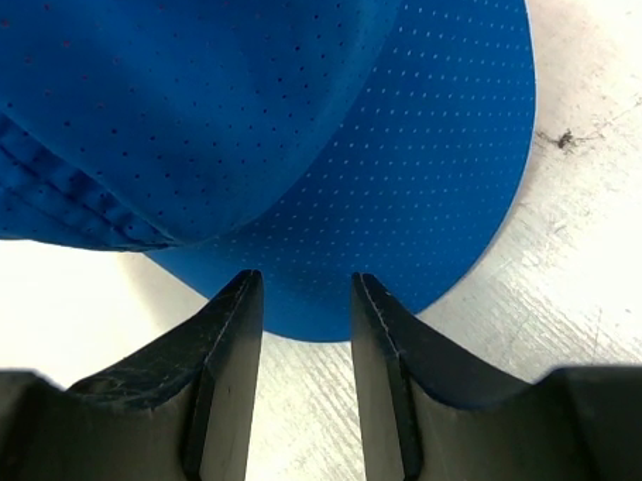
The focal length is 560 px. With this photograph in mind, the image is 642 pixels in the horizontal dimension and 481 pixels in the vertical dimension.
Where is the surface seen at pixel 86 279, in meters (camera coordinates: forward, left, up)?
(0.259, 0.110, -0.018)

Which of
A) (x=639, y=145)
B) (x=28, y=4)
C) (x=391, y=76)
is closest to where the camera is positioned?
(x=28, y=4)

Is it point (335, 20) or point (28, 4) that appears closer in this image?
point (28, 4)

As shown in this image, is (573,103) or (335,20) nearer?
(335,20)

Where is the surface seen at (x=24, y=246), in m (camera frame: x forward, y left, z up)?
(0.282, 0.153, -0.003)

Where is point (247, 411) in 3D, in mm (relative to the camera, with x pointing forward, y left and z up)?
(128, 17, -39)

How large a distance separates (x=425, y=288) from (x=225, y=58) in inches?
4.51

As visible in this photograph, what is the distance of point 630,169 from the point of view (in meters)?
0.172

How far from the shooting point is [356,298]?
0.417 ft

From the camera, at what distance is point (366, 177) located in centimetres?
14.0

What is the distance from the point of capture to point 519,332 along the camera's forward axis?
0.579 ft

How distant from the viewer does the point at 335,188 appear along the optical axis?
0.138 meters

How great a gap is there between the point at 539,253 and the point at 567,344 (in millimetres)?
29

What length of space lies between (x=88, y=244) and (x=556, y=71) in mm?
163

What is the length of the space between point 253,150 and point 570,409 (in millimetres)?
78

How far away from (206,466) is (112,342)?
0.181 m

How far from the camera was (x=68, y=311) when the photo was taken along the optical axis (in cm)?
26.0

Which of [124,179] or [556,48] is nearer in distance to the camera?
[124,179]

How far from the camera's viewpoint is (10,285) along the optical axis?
0.280 m

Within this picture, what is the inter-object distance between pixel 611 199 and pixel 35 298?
0.832 feet

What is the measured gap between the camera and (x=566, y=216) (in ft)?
0.582

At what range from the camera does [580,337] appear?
0.169 m

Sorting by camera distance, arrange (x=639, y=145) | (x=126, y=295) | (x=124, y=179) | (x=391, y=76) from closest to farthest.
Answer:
1. (x=124, y=179)
2. (x=391, y=76)
3. (x=639, y=145)
4. (x=126, y=295)
